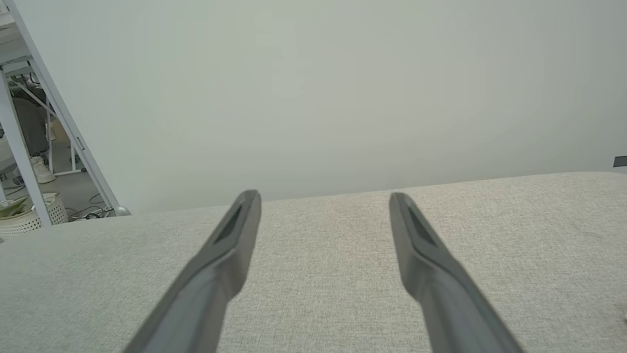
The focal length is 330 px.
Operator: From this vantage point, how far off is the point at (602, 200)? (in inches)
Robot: 14.0 inches
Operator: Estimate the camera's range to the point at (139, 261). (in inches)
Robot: 16.0 inches
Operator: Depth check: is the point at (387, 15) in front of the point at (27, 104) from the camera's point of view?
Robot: yes
